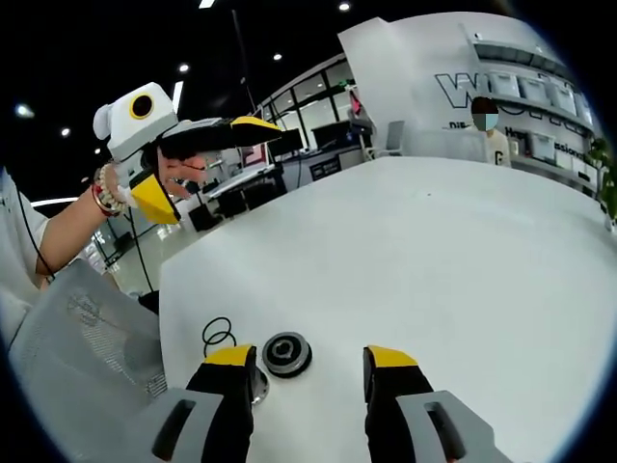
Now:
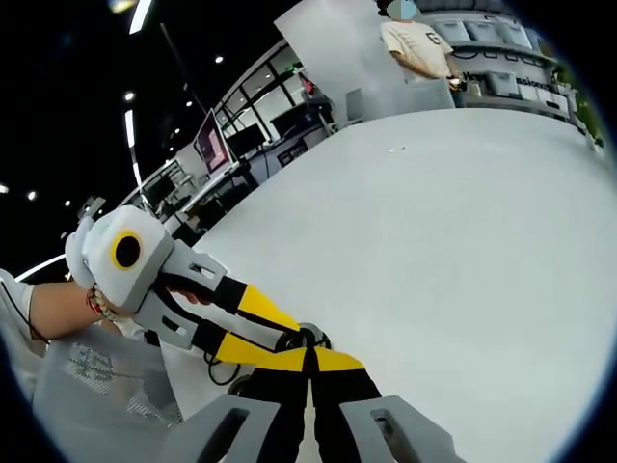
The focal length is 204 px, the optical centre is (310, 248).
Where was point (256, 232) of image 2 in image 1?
[273, 237]
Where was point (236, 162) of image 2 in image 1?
[272, 164]
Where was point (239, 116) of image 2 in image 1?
[283, 116]
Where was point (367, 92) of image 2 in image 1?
[410, 126]
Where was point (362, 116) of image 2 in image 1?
[399, 148]
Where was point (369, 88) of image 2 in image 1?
[413, 123]
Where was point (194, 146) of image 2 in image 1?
hidden
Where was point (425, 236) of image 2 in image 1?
[419, 282]
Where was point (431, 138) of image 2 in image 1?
[455, 190]
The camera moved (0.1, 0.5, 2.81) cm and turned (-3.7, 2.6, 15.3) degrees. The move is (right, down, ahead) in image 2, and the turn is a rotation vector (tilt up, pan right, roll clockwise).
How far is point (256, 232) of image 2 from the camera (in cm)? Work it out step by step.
Match in image 1: (273, 237)
Lens distortion: small
With the camera's turn undone = (273, 237) rotated by (3.7, -2.6, -15.3) degrees = (260, 235)
Shift in x = 260 - 256 = 4 px, too small to triangulate
Estimated depth ~ 37.2 cm
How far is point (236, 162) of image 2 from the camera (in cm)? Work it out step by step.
Match in image 1: (272, 164)
Lens distortion: too large to triangulate
Estimated depth ~ 64.2 cm
